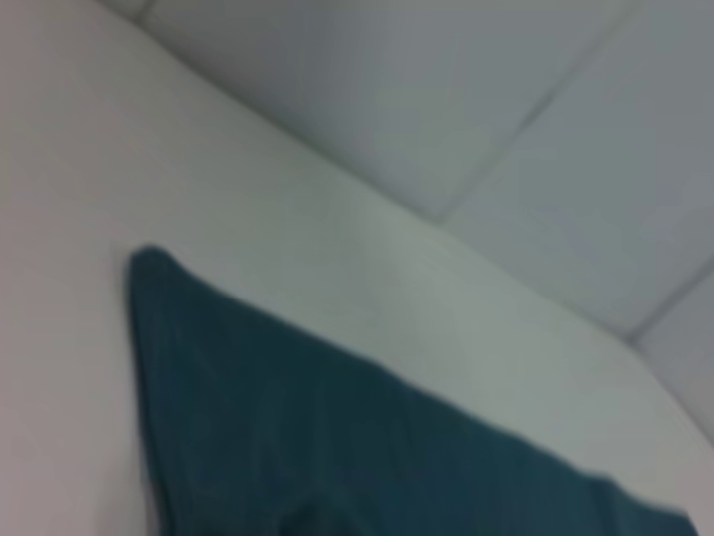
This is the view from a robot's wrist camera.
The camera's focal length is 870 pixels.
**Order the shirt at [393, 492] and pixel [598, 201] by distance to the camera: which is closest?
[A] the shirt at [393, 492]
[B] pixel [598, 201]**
A

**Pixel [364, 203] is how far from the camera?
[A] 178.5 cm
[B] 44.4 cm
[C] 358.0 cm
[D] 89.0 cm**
D

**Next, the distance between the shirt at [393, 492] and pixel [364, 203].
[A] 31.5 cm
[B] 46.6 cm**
B

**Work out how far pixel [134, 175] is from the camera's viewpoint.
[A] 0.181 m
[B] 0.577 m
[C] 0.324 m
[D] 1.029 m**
B

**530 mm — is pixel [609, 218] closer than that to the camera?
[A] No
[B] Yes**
A

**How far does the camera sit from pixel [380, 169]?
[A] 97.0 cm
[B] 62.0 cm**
A

